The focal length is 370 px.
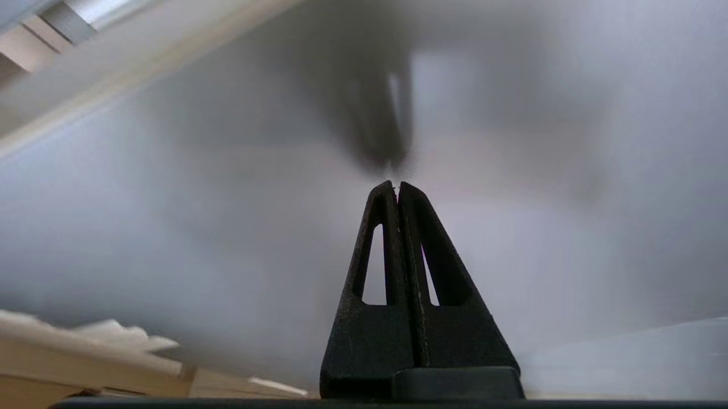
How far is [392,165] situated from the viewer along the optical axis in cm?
12.2
